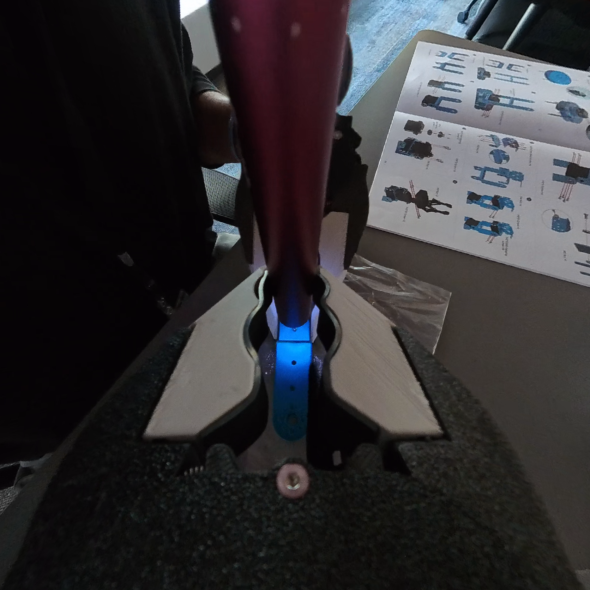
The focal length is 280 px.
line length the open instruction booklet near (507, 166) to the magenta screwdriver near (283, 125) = 41.7 centimeters.
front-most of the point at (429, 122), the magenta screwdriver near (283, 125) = The magenta screwdriver near (283, 125).
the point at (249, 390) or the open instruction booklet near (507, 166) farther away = The open instruction booklet near (507, 166).
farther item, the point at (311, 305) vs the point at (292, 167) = The point at (311, 305).
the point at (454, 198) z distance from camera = 33.3 centimeters.
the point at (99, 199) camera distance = 21.6 centimeters.
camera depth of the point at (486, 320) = 26.8 centimeters.
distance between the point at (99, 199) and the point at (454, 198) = 35.6 centimeters.
